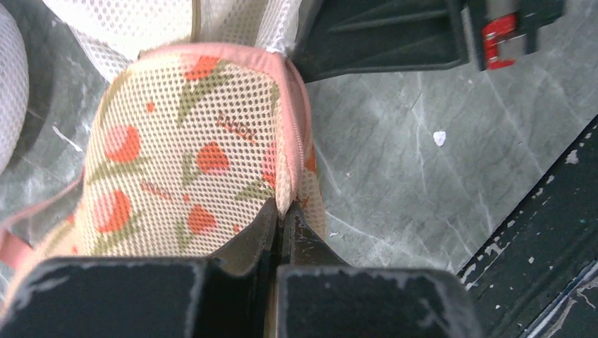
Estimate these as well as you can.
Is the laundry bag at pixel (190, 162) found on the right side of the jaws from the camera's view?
no

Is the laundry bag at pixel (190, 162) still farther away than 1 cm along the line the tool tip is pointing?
yes

